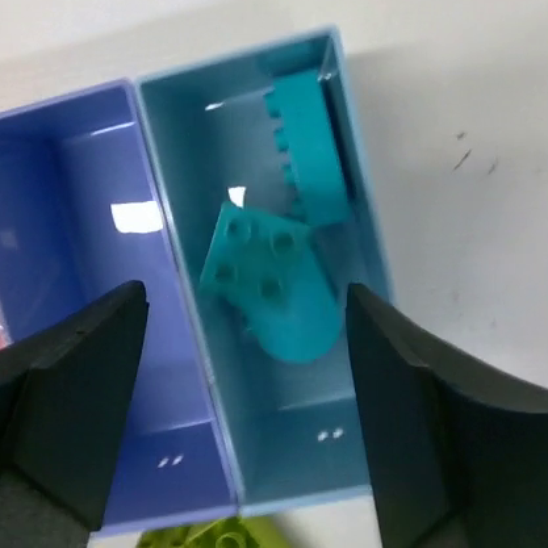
Seen from the wrist camera, is moving the purple-blue container @ (x=55, y=174) toward the light blue container @ (x=288, y=415) a move to the right or to the left? Return JSON.
Answer:
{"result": "right"}
If the robot picked up the purple-blue container @ (x=55, y=174) and carried it over to the light blue container @ (x=288, y=415), would it move up or down in the image? Return JSON.
Answer:
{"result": "down"}
